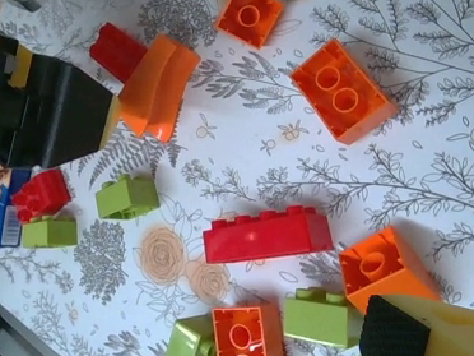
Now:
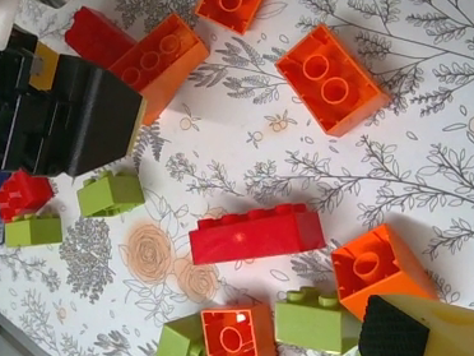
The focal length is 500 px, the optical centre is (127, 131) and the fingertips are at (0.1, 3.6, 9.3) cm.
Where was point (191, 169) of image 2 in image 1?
[206, 175]
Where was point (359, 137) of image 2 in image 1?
[368, 145]
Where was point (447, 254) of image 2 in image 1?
[450, 256]
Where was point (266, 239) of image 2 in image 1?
[277, 239]
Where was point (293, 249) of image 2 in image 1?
[302, 250]
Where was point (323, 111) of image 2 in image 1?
[333, 119]
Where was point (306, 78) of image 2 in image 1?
[318, 88]
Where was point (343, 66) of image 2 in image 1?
[353, 78]
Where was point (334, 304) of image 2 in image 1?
[341, 300]
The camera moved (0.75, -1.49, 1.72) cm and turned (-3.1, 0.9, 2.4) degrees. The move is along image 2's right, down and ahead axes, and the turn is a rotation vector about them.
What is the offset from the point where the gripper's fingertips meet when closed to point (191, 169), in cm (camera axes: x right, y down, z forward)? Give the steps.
Same point in image 1: (206, 175)
Lens distortion: small
Without the rotation = (206, 175) rotated by (3.1, -0.9, -2.4) degrees = (199, 145)
Shift in y = 145 − 169 = -24 px
Pixels from centre = 145 − 131 = 14 px
Depth = (focal length × move down − pixels from centre × move ahead) / shift = (500 × (-1.49) − 14 × 1.72) / (-24) = (-745 − 24.08) / (-24) = -769.08 / (-24) = 32.0 cm
Right of the camera = (x − centre x) × depth / focal length = (191 − 127) × 32.0 / 500 = 4.1 cm
Down from the camera = (y − centre y) × depth / focal length = (169 − 131) × 32.0 / 500 = 2.4 cm
Offset = (right, down, depth) − fingertips = (4.1, 2.4, 32.0) − (0.1, 3.6, 9.3) = (4.0, -1.2, 22.7) cm
Would closing now pinch that exact spot? no
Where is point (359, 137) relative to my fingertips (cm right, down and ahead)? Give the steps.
Same point in image 1: (368, 145)
Lens distortion: small
Without the rotation = (368, 145) rotated by (3.1, -0.9, -2.4) degrees = (358, 108)
Shift in y = 108 − 137 = -29 px
Pixels from centre = 108 − 131 = -23 px
Depth = (focal length × move down − pixels from centre × move ahead) / shift = (500 × (-1.49) − (-23) × 1.72) / (-29) = (-745 − (-39.56)) / (-29) = -705.44 / (-29) = 24.3 cm
Right of the camera = (x − centre x) × depth / focal length = (359 − 127) × 24.3 / 500 = 11.3 cm
Down from the camera = (y − centre y) × depth / focal length = (137 − 131) × 24.3 / 500 = 0.3 cm
Offset = (right, down, depth) − fingertips = (11.3, 0.3, 24.3) − (0.1, 3.6, 9.3) = (11.2, -3.3, 15.0) cm
Would closing now pinch that exact spot? no
